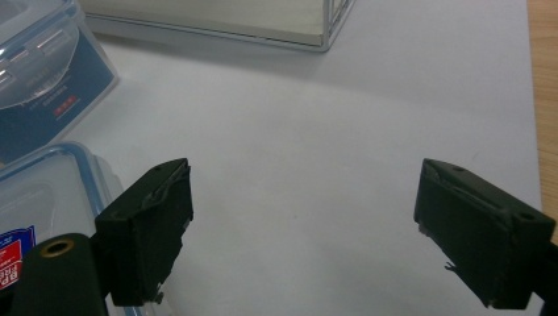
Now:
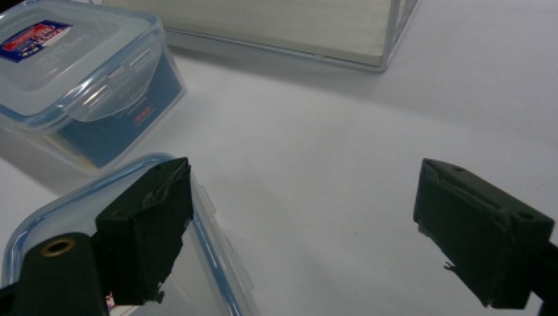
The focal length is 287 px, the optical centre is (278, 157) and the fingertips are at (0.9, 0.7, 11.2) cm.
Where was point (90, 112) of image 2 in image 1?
out of view
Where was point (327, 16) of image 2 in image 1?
out of view
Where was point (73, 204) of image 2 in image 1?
out of view
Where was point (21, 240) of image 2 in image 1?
out of view
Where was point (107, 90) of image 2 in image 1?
[7, 75]
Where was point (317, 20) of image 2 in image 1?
[258, 2]
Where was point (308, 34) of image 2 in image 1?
[248, 16]
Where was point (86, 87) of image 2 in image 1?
out of view
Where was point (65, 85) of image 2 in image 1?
out of view
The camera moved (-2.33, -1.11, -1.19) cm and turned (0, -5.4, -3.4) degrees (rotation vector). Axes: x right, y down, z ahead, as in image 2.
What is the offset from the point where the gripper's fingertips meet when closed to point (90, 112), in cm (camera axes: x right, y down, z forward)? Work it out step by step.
Same point in image 1: out of view, so can't triangulate
Depth ~ 19.6 cm
Right of the camera ~ -13.0 cm
Down from the camera ~ -3.1 cm
Offset = (right, down, depth) - fingertips = (-13.0, -3.1, 19.6) - (0.9, 0.7, 11.2) = (-13.9, -3.8, 8.4) cm
Between the fingers? no
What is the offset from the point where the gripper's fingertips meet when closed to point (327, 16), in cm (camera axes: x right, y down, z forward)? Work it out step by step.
Same point in image 1: out of view, so can't triangulate
Depth ~ 28.4 cm
Right of the camera ~ 4.8 cm
Down from the camera ~ -14.1 cm
Offset = (right, down, depth) - fingertips = (4.8, -14.1, 28.4) - (0.9, 0.7, 11.2) = (3.9, -14.8, 17.2) cm
Between the fingers? no
